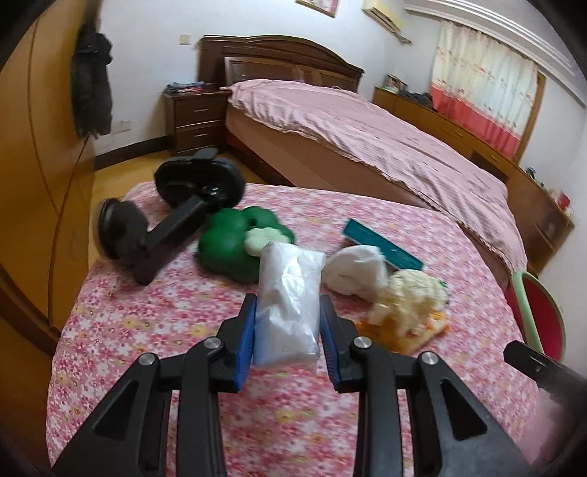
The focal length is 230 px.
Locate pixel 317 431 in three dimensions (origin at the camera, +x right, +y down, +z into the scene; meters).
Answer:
(0.018, 0.128, 0.112)

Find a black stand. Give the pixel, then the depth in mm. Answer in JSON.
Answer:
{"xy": [165, 228], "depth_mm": 172}

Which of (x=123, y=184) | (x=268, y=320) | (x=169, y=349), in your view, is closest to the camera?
(x=268, y=320)

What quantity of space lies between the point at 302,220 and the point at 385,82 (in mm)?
3690

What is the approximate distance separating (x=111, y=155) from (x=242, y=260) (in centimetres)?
186.5

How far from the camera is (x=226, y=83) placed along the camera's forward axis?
136.5 cm

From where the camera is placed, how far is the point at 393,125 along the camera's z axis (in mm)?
1471

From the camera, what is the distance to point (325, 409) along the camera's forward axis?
0.411ft

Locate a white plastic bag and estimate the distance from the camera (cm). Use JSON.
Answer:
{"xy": [288, 305], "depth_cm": 10.1}

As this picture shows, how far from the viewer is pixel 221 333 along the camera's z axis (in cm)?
8.4

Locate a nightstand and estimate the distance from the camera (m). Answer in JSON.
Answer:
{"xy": [194, 121], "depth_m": 1.290}

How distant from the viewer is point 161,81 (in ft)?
3.778

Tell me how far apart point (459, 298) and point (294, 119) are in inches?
42.99

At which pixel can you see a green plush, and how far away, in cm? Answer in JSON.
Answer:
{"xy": [235, 246], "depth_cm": 18.8}

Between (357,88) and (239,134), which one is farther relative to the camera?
(357,88)

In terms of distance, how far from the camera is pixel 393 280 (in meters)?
0.161

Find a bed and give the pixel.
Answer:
(367,132)

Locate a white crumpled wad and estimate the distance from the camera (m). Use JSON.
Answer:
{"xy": [358, 270], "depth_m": 0.175}

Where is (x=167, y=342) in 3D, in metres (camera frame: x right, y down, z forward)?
(-0.092, 0.075, 0.138)

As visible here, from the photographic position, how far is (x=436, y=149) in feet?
4.012

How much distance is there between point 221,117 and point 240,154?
0.330 meters

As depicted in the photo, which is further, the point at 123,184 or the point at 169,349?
the point at 123,184

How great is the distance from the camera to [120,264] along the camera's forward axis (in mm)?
175
